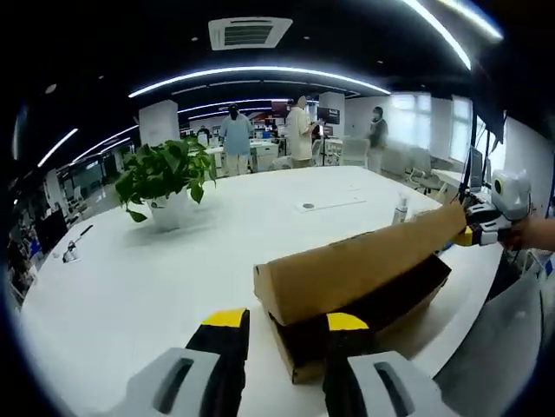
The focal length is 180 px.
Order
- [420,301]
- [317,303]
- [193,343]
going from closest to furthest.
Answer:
1. [193,343]
2. [317,303]
3. [420,301]

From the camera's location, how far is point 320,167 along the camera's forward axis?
1.179 meters

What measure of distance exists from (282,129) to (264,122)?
3310 millimetres

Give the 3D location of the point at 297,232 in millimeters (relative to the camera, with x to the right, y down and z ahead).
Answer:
(32, 16, 492)

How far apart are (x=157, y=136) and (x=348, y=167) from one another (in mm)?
5327

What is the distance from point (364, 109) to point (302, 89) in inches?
83.00

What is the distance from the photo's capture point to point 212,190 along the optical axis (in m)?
0.840

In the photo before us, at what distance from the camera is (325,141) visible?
3591mm

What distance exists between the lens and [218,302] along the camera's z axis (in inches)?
11.60

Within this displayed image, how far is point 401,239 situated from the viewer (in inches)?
5.42

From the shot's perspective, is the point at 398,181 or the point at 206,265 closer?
the point at 206,265

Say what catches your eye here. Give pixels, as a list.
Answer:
- shoe box [399,304]

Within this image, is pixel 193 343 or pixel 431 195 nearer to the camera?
pixel 193 343

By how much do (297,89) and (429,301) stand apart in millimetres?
6419

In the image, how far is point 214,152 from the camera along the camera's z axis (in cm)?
283.0

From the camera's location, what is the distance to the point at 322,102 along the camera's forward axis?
5185 mm

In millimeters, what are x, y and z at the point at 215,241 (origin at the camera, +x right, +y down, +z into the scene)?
(-188, 41, 463)

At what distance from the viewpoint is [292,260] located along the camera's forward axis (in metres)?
0.106
